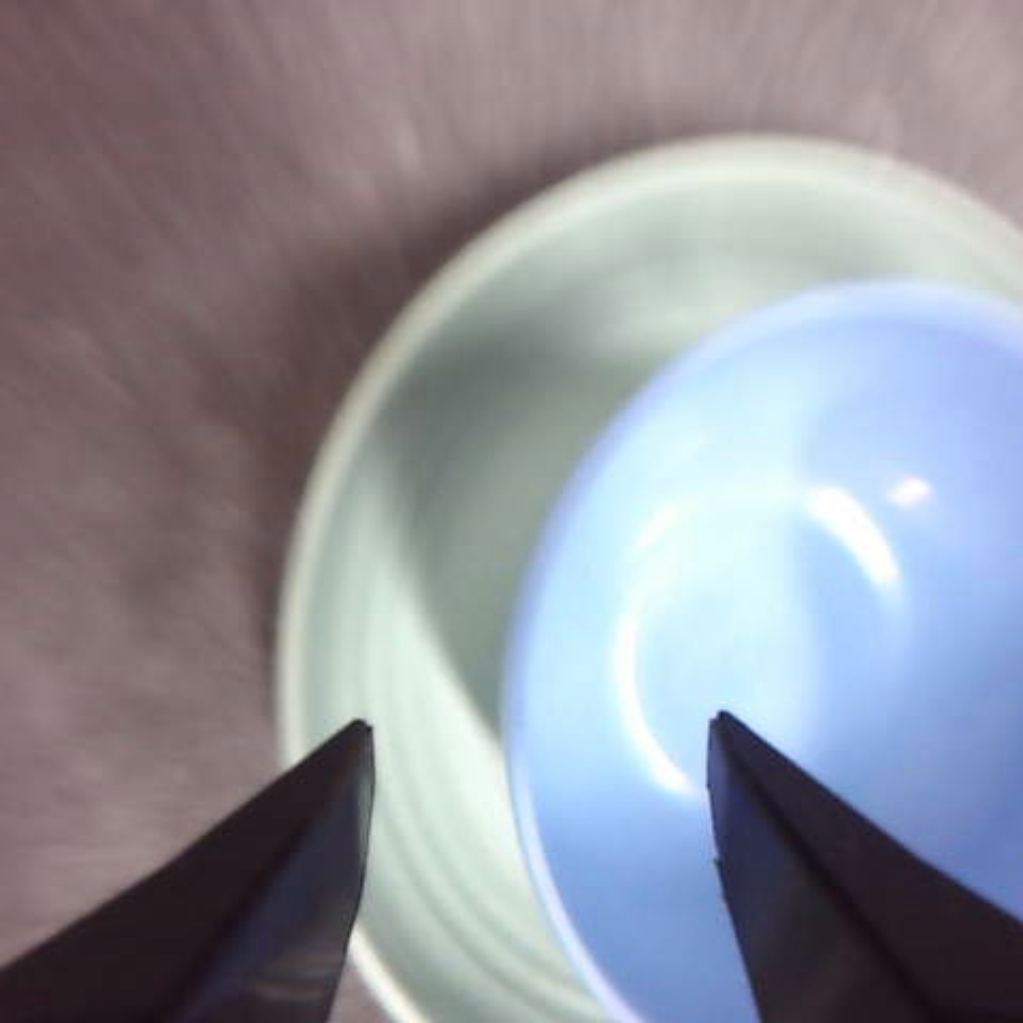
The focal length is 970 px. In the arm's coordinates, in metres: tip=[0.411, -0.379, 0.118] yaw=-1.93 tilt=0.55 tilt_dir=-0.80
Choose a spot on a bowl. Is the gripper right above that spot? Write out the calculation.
Bowl: at (872, 640)
Where the gripper would land: (456, 707)
Offset right in the picture ≈ 0.099 m
Offset up in the picture ≈ 0.014 m
Picture right, in the arm's axes = (cos(yaw), sin(yaw)) = (cos(-1.93), sin(-1.93)) = (-0.352, -0.936)
Picture up, in the arm's axes = (-sin(yaw), cos(yaw)) = (0.936, -0.352)
Move = offset right × picture right + offset up × picture up = 0.099 × (-0.352, -0.936) + 0.014 × (0.936, -0.352) = (-0.022, -0.098) m
New position = tip + move = (0.411, -0.379) + (-0.022, -0.098) = (0.389, -0.477) m
Length of the move = √((-0.022)² + (-0.098)²) = 0.100 m
Lined up (within 0.02 m)? 0.100 ≥ 0.02, so no
